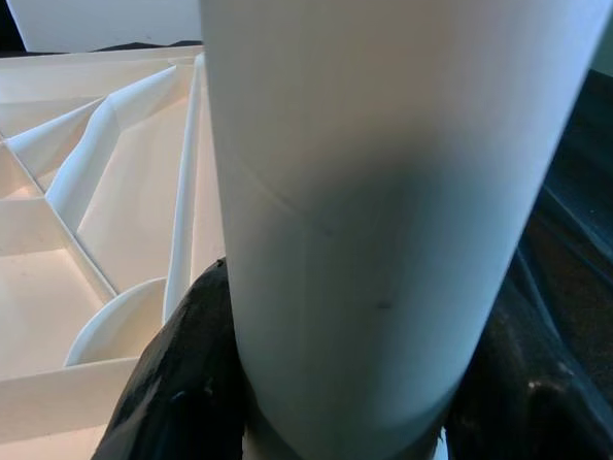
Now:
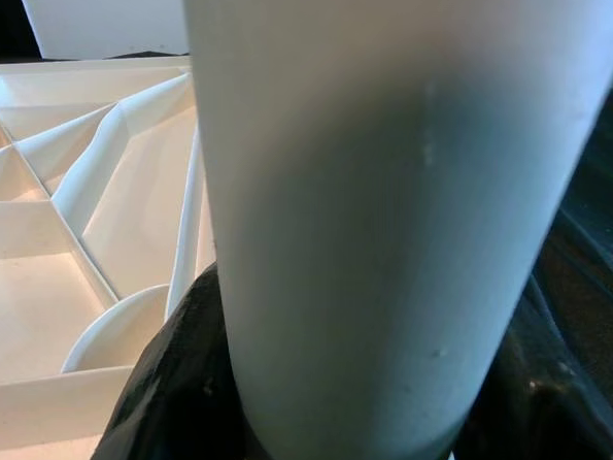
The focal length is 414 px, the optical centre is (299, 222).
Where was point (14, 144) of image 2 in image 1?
[5, 142]
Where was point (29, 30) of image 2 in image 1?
[12, 23]
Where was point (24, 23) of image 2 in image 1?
[6, 16]
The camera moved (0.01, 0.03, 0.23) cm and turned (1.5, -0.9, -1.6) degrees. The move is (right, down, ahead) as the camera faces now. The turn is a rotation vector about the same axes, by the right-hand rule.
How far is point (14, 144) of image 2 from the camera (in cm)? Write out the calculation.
Match in image 1: (5, 142)
Lens distortion: small
Without the rotation = (5, 142) rotated by (-1.5, 0.9, 1.6) degrees = (18, 146)
Disparity in x = 18 - 14 = 4 px, too small to triangulate
Depth ≈ 22.7 cm
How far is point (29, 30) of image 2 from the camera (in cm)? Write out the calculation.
Match in image 1: (12, 23)
Lens distortion: small
Without the rotation = (12, 23) rotated by (-1.5, 0.9, 1.6) degrees = (30, 31)
Disparity in x = 30 - 29 = 1 px, too small to triangulate
Depth ≈ 51.7 cm
